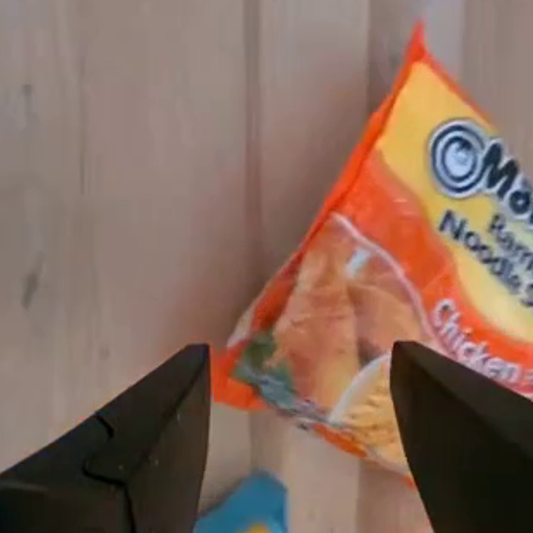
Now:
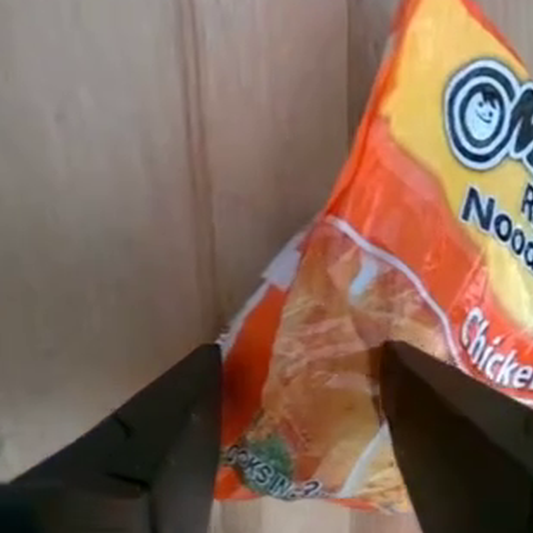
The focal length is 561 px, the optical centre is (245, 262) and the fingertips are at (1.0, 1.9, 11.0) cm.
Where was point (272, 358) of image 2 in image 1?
[287, 307]
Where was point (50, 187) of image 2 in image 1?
[156, 182]
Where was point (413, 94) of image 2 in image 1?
[401, 137]
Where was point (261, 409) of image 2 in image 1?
[275, 345]
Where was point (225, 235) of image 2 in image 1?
[268, 223]
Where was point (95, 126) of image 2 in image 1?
[186, 147]
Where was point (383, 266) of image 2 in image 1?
[372, 254]
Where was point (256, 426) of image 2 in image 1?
[270, 357]
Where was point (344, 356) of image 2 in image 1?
[339, 313]
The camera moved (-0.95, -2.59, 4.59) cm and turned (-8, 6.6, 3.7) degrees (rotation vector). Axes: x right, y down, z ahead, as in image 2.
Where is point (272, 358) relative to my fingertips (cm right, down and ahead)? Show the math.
In image 1: (287, 307)
Lens distortion: small
Corrected for the turn = (287, 307) rotated by (8, -6.6, -3.7) degrees = (222, 228)
Parallax in y = 228 - 358 = -130 px
Pixels from centre = 228 - 262 = -34 px
Depth = (focal length × move down - pixels from centre × move ahead) / parallax = (561 × (-2.59) - (-34) × 4.59) / (-130) = (-1452.99 - (-156.06)) / (-130) = -1296.93 / (-130) = 10.0 cm
Right of the camera = (x - centre x) × depth / focal length = (272 - 245) × 10.0 / 561 = 0.5 cm
Down from the camera = (y - centre y) × depth / focal length = (358 - 262) × 10.0 / 561 = 1.7 cm
Offset = (right, down, depth) - fingertips = (0.5, 1.7, 10.0) - (1.0, 1.9, 11.0) = (-0.5, -0.2, -1.0) cm
Would closing now pinch that exact spot? yes
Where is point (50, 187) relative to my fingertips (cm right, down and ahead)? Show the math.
In image 1: (156, 182)
Lens distortion: small
Corrected for the turn = (156, 182) rotated by (8, -6.6, -3.7) degrees = (76, 105)
Parallax in y = 105 - 187 = -82 px
Pixels from centre = 105 - 262 = -157 px
Depth = (focal length × move down - pixels from centre × move ahead) / parallax = (561 × (-2.59) - (-157) × 4.59) / (-82) = (-1452.99 - (-720.63)) / (-82) = -732.36 / (-82) = 8.9 cm
Right of the camera = (x - centre x) × depth / focal length = (50 - 245) × 8.9 / 561 = -3.1 cm
Down from the camera = (y - centre y) × depth / focal length = (187 - 262) × 8.9 / 561 = -1.2 cm
Offset = (right, down, depth) - fingertips = (-3.1, -1.2, 8.9) - (1.0, 1.9, 11.0) = (-4.1, -3.1, -2.1) cm
Would closing now pinch that exact spot? no
